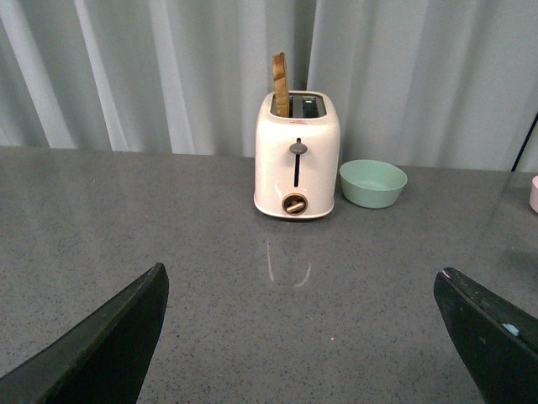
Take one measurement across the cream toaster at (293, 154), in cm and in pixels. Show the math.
True size ≈ 12.3 cm
Edges: (256, 153), (338, 156)
Size in pixels = √((338 − 256)² + (156 − 153)²) = 82 px
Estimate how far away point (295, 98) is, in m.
0.62
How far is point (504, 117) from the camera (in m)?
0.67
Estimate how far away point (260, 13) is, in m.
0.60
